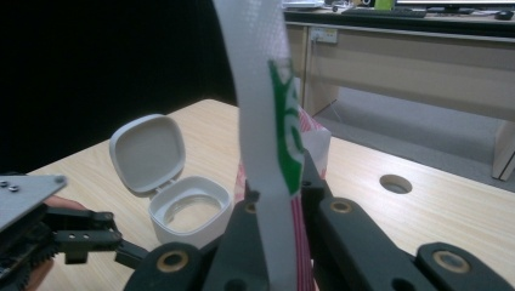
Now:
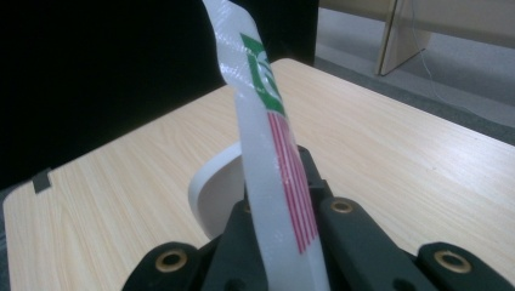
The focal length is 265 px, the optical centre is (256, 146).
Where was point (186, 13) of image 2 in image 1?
[121, 64]
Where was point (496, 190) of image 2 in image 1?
[347, 171]
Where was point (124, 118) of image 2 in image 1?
[55, 157]
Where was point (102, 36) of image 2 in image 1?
[38, 80]
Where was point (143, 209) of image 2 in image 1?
hidden
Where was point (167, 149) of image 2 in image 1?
[98, 168]
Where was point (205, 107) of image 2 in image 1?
hidden
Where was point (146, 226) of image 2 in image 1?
hidden
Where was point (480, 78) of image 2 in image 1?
[378, 120]
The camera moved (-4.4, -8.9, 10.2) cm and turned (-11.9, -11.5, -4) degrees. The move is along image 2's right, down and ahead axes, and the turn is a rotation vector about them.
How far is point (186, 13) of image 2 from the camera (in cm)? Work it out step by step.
Same point in image 1: (121, 64)
Lens distortion: small
Corrected for the turn = (121, 64) rotated by (11.9, 11.5, 4) degrees = (182, 0)
Shift in y = 0 - 13 = -13 px
Pixels from centre = 0 - 146 = -146 px
Depth = (focal length * move down - pixels from centre * move ahead) / shift = (265 * (-8.9) - (-146) * 10.2) / (-13) = (-2358.5 - (-1489.2)) / (-13) = -869.3 / (-13) = 66.9 cm
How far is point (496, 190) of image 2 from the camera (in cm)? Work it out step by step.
Same point in image 1: (347, 171)
Lens distortion: small
Corrected for the turn = (347, 171) rotated by (11.9, 11.5, 4) degrees = (412, 124)
Shift in x = 412 - 496 = -84 px
Pixels from centre = 412 - 256 = 156 px
Depth = (focal length * move right - pixels from centre * move ahead) / shift = (265 * (-4.4) - 156 * 10.2) / (-84) = (-1166 - 1591.2) / (-84) = -2757.2 / (-84) = 32.8 cm
